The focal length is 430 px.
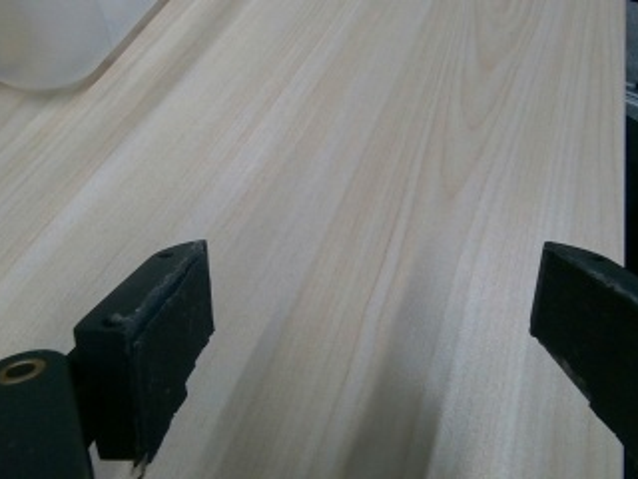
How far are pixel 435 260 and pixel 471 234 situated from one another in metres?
0.019

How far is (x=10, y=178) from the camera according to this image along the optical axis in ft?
0.490

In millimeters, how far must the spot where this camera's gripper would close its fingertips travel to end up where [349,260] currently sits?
34

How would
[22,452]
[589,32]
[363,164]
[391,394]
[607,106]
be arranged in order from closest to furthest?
[22,452] < [391,394] < [363,164] < [607,106] < [589,32]

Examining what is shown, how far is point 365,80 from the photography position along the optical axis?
0.627 ft

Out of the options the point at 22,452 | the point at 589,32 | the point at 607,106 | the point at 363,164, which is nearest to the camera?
the point at 22,452

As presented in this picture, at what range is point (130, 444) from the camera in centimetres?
6.8

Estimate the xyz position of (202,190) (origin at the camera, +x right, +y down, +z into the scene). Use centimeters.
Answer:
(-4.1, -1.7, 15.5)

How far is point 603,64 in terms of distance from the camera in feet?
0.710

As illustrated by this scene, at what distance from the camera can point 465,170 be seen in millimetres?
171

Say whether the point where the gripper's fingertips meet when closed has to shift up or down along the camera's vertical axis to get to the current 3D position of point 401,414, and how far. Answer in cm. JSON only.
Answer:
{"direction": "down", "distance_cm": 4.3}

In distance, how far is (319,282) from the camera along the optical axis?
5.58 inches

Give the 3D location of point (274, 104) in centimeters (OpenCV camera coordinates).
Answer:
(-1.8, -5.5, 17.9)

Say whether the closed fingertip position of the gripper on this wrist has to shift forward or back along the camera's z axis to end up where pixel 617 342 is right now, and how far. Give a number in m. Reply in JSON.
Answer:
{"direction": "back", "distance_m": 0.044}

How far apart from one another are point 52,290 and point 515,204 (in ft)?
0.533

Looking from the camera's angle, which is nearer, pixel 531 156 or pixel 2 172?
pixel 2 172

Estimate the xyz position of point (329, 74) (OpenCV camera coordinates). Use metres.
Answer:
(0.005, -0.072, 0.191)

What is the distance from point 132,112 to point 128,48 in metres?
0.037

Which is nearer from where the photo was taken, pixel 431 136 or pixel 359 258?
pixel 359 258

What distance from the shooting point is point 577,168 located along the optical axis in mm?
178

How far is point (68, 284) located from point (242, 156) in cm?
7.2

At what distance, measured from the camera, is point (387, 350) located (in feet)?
0.435

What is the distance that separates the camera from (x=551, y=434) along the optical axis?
0.408 feet

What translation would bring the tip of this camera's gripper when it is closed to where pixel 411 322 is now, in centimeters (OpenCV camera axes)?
(1.6, 1.9, 2.5)

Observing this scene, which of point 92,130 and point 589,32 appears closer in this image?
point 92,130

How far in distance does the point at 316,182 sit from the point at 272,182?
1.6 cm
